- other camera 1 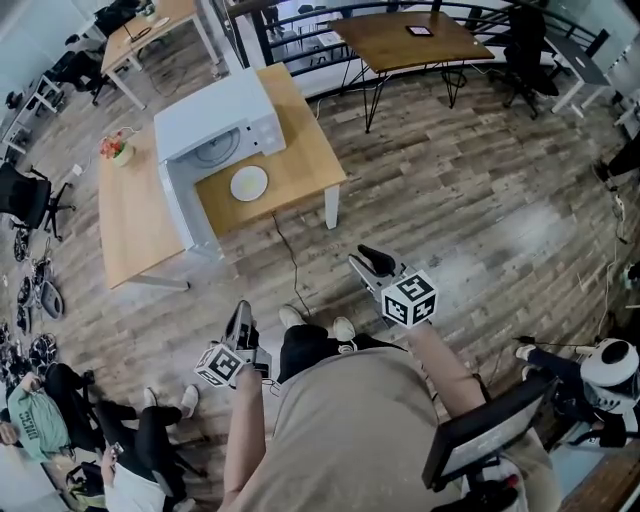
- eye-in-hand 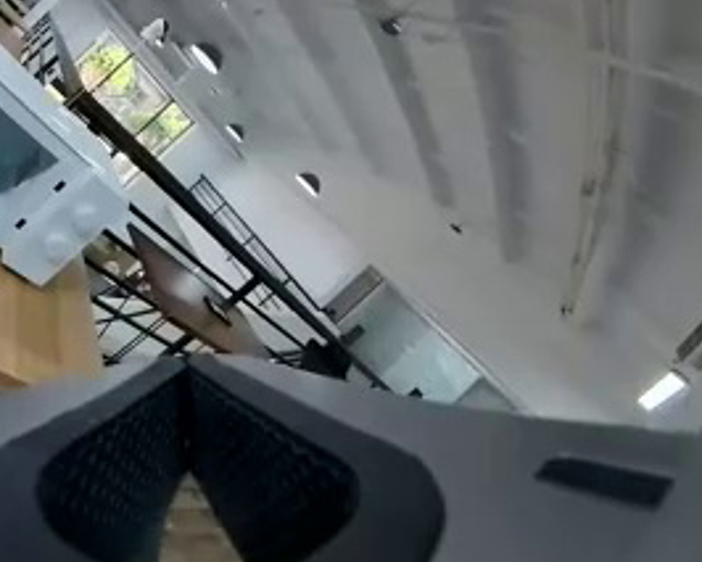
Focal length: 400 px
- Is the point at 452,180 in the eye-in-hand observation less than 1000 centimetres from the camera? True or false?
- true
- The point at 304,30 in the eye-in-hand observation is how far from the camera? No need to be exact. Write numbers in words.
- four hundred twenty-nine centimetres
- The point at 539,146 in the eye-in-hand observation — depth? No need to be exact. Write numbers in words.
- three hundred sixty-five centimetres
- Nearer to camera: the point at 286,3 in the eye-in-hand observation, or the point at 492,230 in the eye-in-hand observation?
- the point at 286,3 in the eye-in-hand observation
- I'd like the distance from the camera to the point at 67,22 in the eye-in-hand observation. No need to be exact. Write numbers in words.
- three hundred sixty-nine centimetres
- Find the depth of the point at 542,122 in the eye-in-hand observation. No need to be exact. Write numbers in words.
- three hundred thirty-eight centimetres
